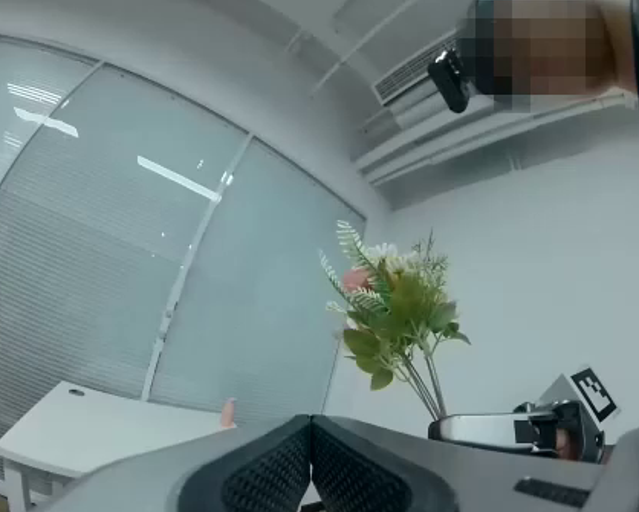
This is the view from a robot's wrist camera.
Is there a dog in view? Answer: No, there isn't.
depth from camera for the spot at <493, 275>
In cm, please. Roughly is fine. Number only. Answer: 127
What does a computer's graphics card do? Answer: It processes and produces the images shown on the screen.
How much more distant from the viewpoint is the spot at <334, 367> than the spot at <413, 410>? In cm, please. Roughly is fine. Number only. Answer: 38
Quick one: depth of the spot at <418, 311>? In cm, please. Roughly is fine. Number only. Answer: 21
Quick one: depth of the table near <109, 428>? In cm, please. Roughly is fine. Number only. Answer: 43
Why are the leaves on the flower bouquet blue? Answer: The leaves aren't blue; they are green.
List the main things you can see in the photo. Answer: Flowers, white table, glass partition, black gripper fingers, black-and-white marker, ceiling vent
